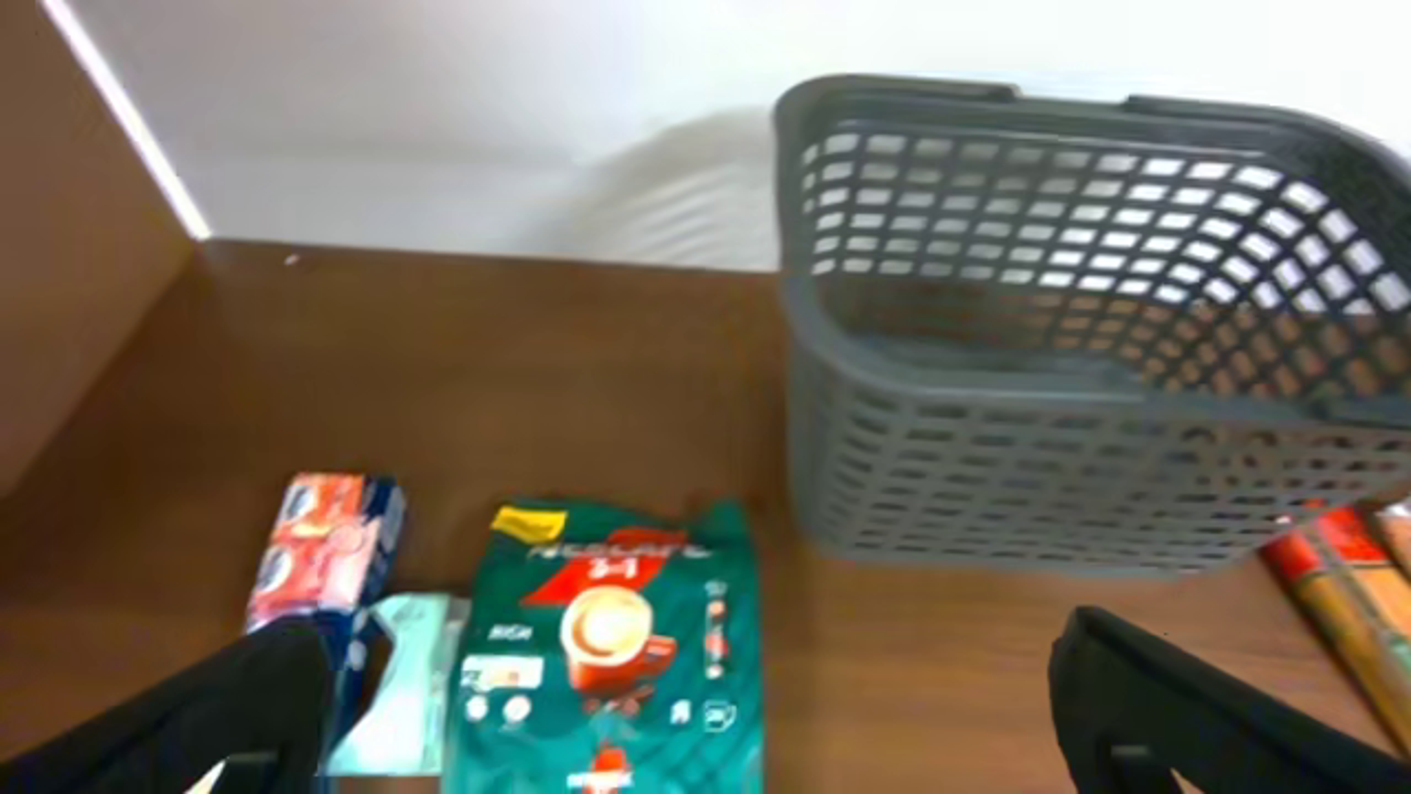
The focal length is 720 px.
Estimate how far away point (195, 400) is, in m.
0.647
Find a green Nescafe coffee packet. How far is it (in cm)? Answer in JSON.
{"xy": [605, 695], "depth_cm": 44.9}
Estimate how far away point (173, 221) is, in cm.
73.9
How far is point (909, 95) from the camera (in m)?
0.518
